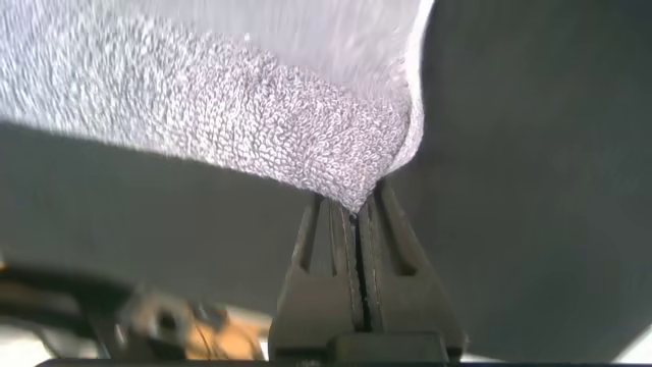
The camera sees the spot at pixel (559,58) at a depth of 0.19 m.
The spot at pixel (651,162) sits 0.21 m from the camera.
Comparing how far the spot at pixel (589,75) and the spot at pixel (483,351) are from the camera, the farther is the spot at pixel (483,351).
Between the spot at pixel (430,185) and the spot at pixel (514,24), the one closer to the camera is the spot at pixel (514,24).
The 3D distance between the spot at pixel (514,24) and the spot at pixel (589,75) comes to 0.06 m.
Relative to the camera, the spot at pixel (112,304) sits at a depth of 0.29 m.
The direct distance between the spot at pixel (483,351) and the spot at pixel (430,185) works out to 0.17 m.
